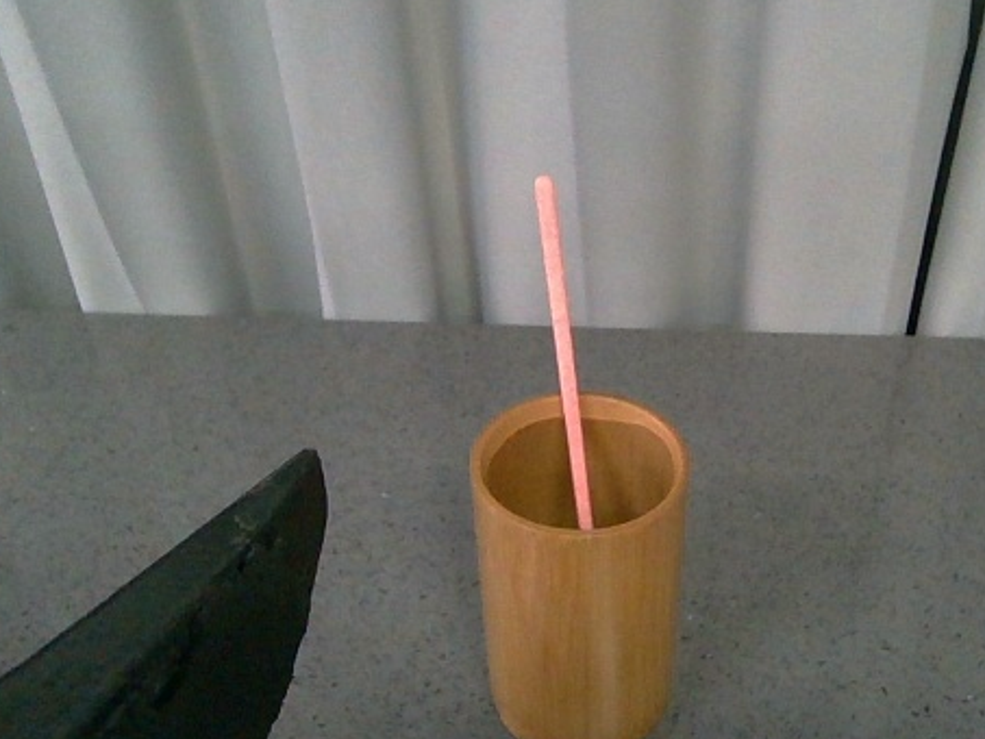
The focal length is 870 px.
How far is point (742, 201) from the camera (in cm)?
61.2
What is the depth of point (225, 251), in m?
0.683
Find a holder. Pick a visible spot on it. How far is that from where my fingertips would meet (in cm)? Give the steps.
Where the fingertips would meet: at (663, 476), depth ≈ 10.0 cm
Holder: at (575, 585), depth ≈ 30.1 cm
Ahead = object depth - fingertip depth = 30.1 - 10.0 = 20.1 cm
Right of the fingertips ≈ -1.5 cm
Down from the fingertips ≈ 8.3 cm
Total distance = √(ahead² + right² + down²) = √(20.1² + (-1.5)² + 8.3²) = 21.8 cm
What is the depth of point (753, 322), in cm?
64.8
